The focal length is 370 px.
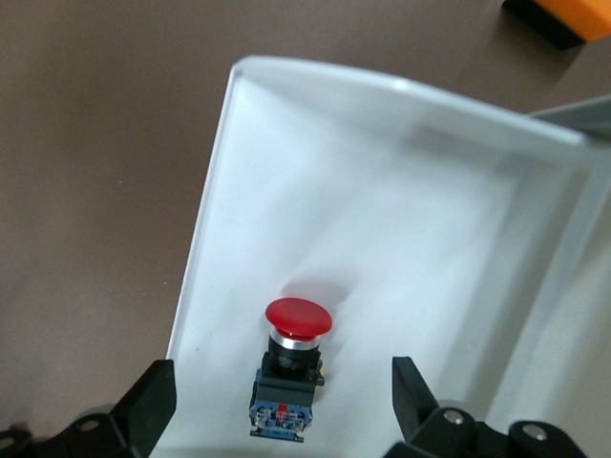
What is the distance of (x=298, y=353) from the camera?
20.3 centimetres

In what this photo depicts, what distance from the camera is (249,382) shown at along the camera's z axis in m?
0.238

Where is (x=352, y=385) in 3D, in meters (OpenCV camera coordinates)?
(0.030, 0.103, 0.243)

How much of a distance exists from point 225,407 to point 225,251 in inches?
4.26

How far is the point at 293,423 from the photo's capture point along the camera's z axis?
222mm

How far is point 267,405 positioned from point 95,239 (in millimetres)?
259

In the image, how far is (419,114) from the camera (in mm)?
206

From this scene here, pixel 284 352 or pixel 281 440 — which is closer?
pixel 284 352

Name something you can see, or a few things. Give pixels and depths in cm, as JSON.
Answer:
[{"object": "button", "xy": [291, 367], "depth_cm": 20.8}]

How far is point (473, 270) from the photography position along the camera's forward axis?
232 millimetres

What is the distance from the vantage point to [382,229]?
223mm

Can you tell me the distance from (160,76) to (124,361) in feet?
0.969

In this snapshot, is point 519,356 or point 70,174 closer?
point 519,356

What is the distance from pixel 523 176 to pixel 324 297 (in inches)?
5.46

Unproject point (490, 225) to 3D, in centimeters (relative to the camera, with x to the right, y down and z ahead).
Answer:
(11.2, -0.3, 22.5)

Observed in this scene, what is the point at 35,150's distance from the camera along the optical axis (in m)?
0.347

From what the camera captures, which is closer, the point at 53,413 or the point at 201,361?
the point at 201,361

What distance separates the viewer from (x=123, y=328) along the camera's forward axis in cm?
38.7
